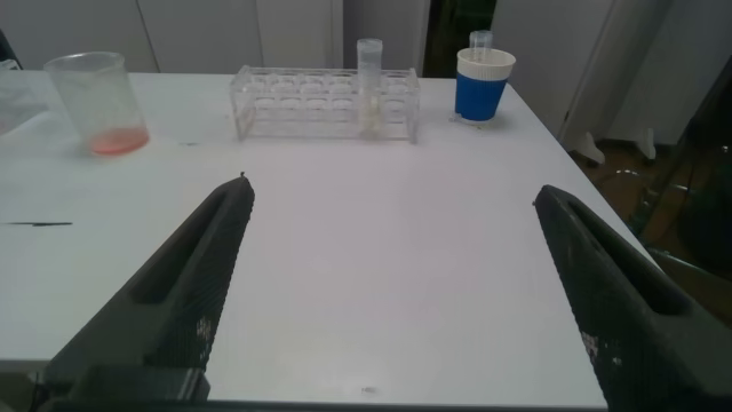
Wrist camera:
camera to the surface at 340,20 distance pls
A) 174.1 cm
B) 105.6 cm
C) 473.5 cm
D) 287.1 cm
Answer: B)
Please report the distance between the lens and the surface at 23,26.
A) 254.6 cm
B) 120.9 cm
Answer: B)
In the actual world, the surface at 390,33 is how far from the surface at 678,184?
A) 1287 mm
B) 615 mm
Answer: A)
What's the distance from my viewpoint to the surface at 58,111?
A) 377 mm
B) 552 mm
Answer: B)
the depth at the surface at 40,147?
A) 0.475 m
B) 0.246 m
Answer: A)
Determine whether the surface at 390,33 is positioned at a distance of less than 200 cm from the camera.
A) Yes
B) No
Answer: A)
